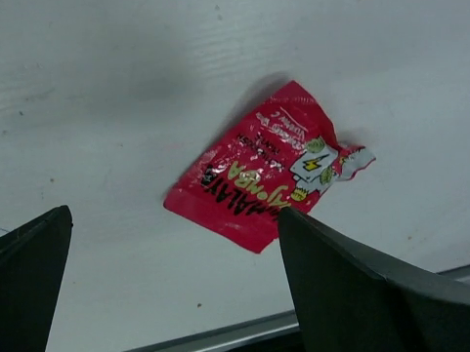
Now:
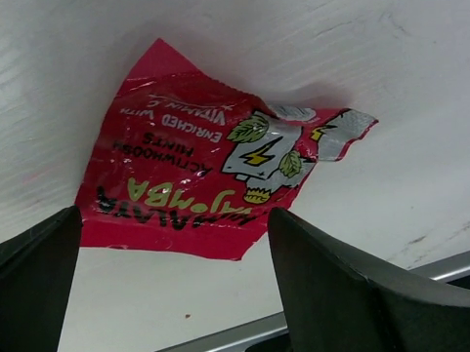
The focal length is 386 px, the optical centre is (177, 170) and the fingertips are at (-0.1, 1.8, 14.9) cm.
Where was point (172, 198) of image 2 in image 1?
[251, 183]
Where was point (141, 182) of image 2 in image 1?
[239, 166]
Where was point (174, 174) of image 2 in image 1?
[261, 165]
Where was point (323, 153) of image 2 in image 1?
[343, 173]
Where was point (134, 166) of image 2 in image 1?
[241, 153]
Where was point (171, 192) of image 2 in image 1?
[253, 178]
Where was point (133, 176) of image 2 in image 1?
[237, 160]
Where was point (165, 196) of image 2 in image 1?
[248, 180]
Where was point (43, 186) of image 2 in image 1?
[172, 155]
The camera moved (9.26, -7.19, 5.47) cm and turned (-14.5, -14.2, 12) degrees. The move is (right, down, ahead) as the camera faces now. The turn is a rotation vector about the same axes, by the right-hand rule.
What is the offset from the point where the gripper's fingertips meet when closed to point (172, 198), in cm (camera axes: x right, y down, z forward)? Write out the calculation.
Same point in image 1: (251, 183)
Lens distortion: small
With the camera's turn undone = (251, 183) rotated by (14.5, 14.2, -12) degrees = (352, 52)
Disparity in x = 352 - 172 = 180 px
Pixels from centre = 352 - 177 = 175 px
Depth = (focal length · move right - pixels from centre · move ahead) / disparity = (386 · 9.26 - 175 · 5.47) / 180 = (3574.36 - 957.25) / 180 = 2617.11 / 180 = 14.5 cm
Right of the camera = (x - centre x) · depth / focal length = (172 - 177) · 14.5 / 386 = -0.2 cm
Down from the camera = (y - centre y) · depth / focal length = (198 - 170) · 14.5 / 386 = 1.1 cm
From the fingertips = (right, down, depth) - fingertips = (-0.2, 1.1, 14.5) - (-0.1, 1.8, 14.9) = (-0.1, -0.7, -0.4) cm
Would the fingertips close on that exact spot? yes
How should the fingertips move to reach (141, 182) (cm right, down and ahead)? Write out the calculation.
Same point in image 1: (239, 166)
Lens distortion: small
With the camera's turn undone = (239, 166) rotated by (14.5, 14.2, -12) degrees = (335, 36)
Disparity in x = 335 - 141 = 194 px
Pixels from centre = 335 - 177 = 158 px
Depth = (focal length · move right - pixels from centre · move ahead) / disparity = (386 · 9.26 - 158 · 5.47) / 194 = (3574.36 - 864.26) / 194 = 2710.1 / 194 = 14.0 cm
Right of the camera = (x - centre x) · depth / focal length = (141 - 177) · 14.0 / 386 = -1.3 cm
Down from the camera = (y - centre y) · depth / focal length = (182 - 170) · 14.0 / 386 = 0.4 cm
From the fingertips = (right, down, depth) - fingertips = (-1.3, 0.4, 14.0) - (-0.1, 1.8, 14.9) = (-1.2, -1.4, -0.9) cm
Would the fingertips close on that exact spot? maybe
